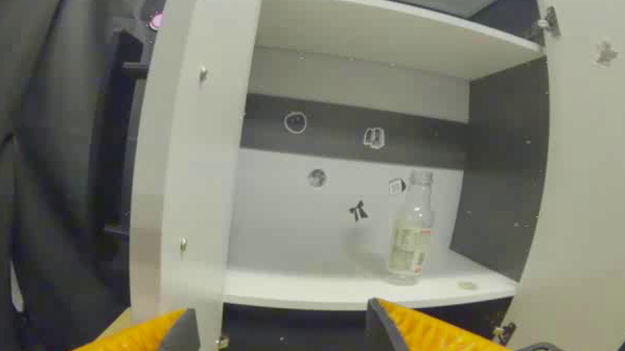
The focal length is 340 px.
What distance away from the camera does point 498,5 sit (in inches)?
21.66

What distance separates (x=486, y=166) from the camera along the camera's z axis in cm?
63.6

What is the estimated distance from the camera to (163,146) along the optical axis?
12.1cm

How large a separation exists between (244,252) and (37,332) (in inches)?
37.20

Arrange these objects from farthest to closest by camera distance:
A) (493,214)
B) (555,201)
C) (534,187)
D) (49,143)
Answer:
(49,143)
(493,214)
(534,187)
(555,201)

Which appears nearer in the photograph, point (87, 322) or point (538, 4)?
point (538, 4)

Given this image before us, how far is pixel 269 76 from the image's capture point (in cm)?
65.0

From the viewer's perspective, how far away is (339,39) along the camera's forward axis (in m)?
0.562

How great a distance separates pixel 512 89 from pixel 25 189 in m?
1.245

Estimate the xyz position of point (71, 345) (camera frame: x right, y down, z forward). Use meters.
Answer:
(-0.774, 0.697, 0.775)

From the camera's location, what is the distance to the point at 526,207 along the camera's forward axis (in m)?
0.496

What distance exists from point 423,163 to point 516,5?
435 mm

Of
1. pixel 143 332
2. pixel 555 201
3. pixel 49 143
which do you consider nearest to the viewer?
pixel 143 332

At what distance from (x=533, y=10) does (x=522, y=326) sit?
612mm

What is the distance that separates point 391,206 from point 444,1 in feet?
1.727

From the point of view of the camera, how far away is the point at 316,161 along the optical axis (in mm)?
677

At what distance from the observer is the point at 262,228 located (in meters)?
0.673

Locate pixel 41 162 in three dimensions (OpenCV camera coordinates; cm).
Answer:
(-76.0, -1.9, 71.8)

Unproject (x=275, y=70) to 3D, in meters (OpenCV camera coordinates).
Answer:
(-0.073, -0.244, 0.651)

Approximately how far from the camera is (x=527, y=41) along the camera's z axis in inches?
17.55

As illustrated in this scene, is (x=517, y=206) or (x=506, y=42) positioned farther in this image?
(x=517, y=206)

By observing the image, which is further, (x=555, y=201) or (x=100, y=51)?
(x=100, y=51)

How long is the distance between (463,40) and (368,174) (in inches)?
14.08
